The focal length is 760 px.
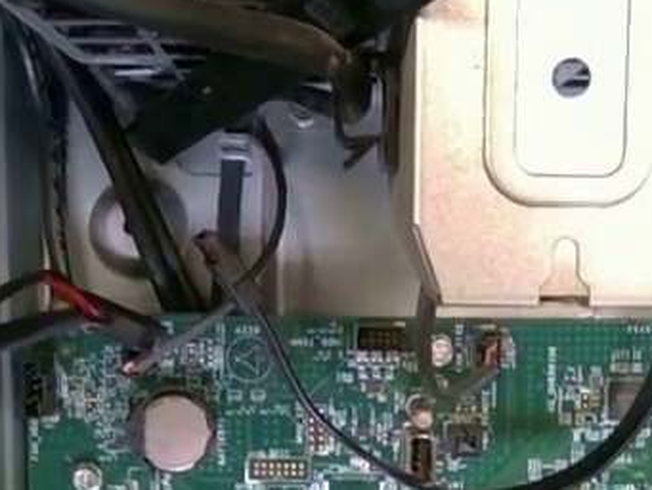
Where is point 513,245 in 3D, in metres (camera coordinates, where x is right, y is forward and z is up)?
(0.029, 0.118, 0.000)

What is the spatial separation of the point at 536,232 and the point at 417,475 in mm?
93

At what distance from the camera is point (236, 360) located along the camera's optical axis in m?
0.20

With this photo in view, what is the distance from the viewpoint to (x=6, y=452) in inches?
7.56

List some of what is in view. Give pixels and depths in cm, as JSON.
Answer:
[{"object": "coin battery", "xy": [171, 429], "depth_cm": 19.4}, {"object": "motherboard", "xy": [578, 433], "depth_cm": 20.0}, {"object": "metal bracket", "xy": [566, 85], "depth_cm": 11.9}]

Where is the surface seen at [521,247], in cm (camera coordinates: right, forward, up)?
(3.0, 11.8, -0.1)

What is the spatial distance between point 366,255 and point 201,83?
72 millimetres

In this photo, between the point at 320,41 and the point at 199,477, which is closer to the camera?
the point at 320,41

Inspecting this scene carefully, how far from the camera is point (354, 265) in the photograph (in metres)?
0.21

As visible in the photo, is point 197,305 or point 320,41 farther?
point 197,305

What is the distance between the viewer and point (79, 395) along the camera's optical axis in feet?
0.66

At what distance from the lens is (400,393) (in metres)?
0.20

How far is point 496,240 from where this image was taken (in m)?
0.12

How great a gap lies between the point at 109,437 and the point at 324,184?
9.1 centimetres

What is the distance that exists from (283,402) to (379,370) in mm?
27

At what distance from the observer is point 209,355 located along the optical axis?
0.20m

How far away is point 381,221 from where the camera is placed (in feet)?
0.71

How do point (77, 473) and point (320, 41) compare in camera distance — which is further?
point (77, 473)
